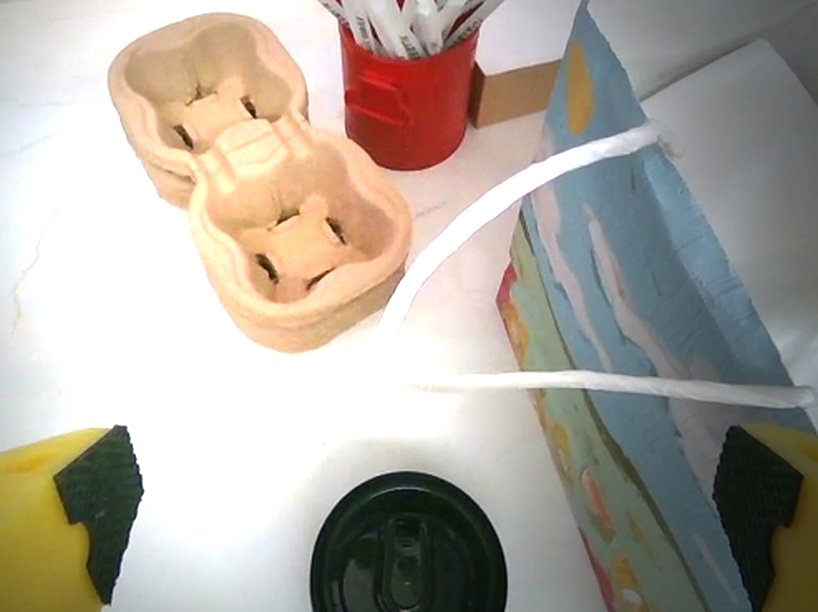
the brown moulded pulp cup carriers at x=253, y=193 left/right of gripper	Left
